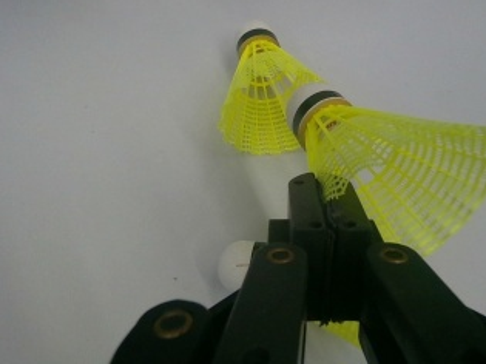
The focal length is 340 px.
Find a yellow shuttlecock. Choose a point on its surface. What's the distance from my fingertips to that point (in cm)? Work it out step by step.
Where the fingertips would meet: at (315, 204), depth ≈ 11.2 cm
Yellow shuttlecock: at (270, 74), depth ≈ 18.0 cm
Forward = object depth − fingertip depth = 18.0 − 11.2 = 6.8 cm
Right of the fingertips ≈ -1.9 cm
Down from the fingertips ≈ -6.5 cm
Distance = √(forward² + right² + down²) = √(6.8² + (-1.9)² + (-6.5)²) = 9.6 cm
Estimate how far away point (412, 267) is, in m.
0.069
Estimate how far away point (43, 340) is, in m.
0.151
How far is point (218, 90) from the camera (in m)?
0.211
